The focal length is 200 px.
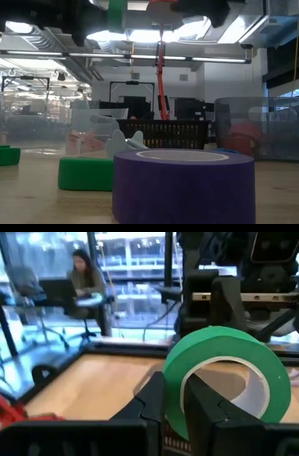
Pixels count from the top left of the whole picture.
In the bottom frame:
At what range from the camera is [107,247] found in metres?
3.313

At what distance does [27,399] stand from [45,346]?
2941mm

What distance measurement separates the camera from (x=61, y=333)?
3.371 metres

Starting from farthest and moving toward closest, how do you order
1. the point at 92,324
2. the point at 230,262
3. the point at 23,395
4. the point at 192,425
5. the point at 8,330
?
the point at 92,324
the point at 8,330
the point at 23,395
the point at 230,262
the point at 192,425

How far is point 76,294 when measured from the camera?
84.11 inches

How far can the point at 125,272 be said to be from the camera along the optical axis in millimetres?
3385

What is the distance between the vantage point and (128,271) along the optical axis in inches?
132.74

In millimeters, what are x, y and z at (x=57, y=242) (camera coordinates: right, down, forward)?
(-1526, -1671, 3342)

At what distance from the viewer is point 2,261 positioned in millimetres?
3462

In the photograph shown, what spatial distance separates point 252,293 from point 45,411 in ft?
1.522

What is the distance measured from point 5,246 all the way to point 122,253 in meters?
1.998

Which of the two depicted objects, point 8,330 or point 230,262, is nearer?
point 230,262

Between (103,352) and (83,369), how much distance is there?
0.373 ft

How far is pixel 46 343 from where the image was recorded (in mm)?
3244

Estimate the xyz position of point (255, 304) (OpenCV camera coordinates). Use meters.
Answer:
(0.127, -0.048, 0.239)

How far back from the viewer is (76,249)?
228.1 centimetres

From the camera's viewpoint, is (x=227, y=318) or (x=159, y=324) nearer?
(x=227, y=318)
